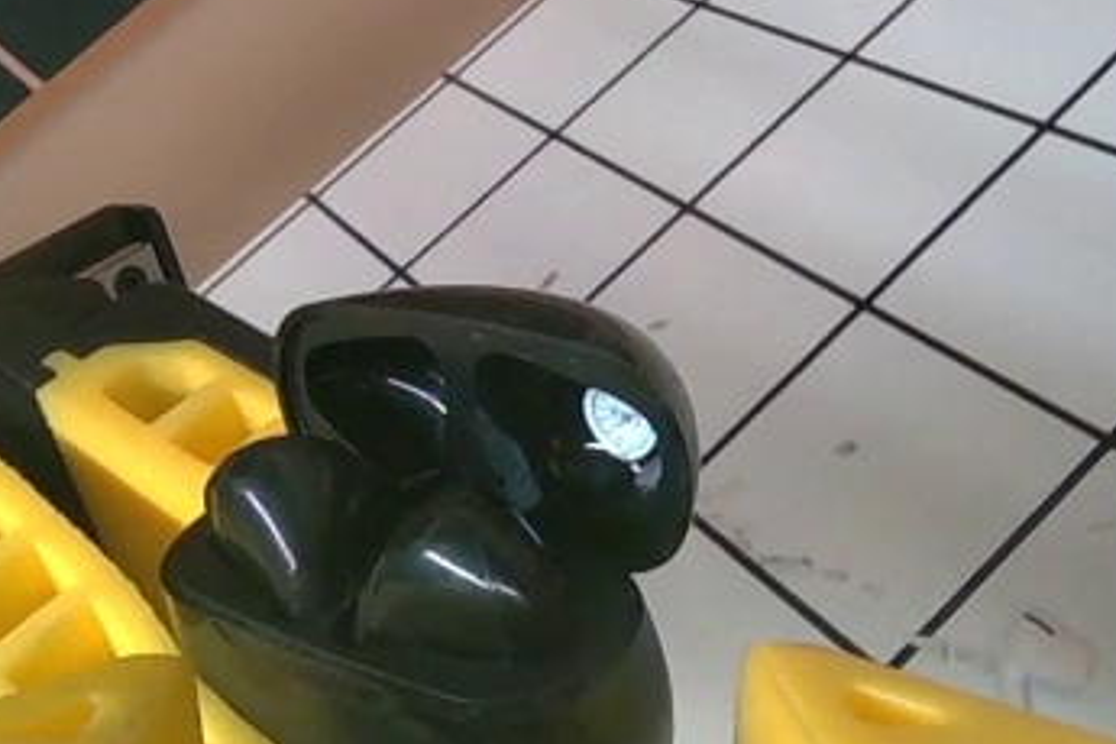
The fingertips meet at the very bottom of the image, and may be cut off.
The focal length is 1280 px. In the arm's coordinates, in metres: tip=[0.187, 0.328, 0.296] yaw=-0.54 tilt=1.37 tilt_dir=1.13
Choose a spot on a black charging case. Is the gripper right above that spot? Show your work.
Black charging case: at (473, 719)
Spot straight below the gripper: (475, 726)
Gap right in the picture ≈ 0.001 m
Gap up in the picture ≈ 0.001 m
Picture right, in the arm's axes = (cos(yaw), sin(yaw)) = (cos(-0.54), sin(-0.54)) = (0.858, -0.514)
Picture up, in the arm's axes = (-sin(yaw), cos(yaw)) = (0.514, 0.858)
Move = gap right × picture right + gap up × picture up = 0.001 × (0.858, -0.514) + 0.001 × (0.514, 0.858) = (0.001, 0.000) m
Goal = tip + move = (0.187, 0.328) + (0.001, 0.000) = (0.188, 0.328) m
Distance to move = √(0.001² + 0.000²) = 0.001 m
Lined up (within 0.02 m)? 0.001 < 0.02, so yes
